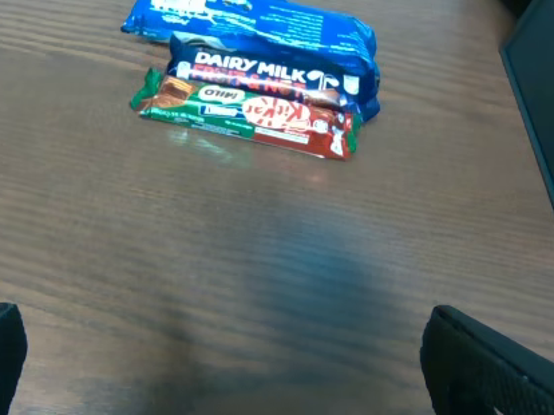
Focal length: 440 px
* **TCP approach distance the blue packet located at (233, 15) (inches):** 9
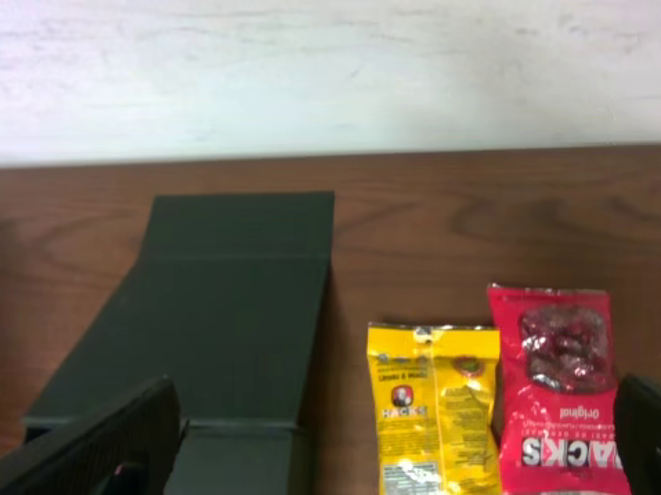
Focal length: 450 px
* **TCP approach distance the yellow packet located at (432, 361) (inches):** 9
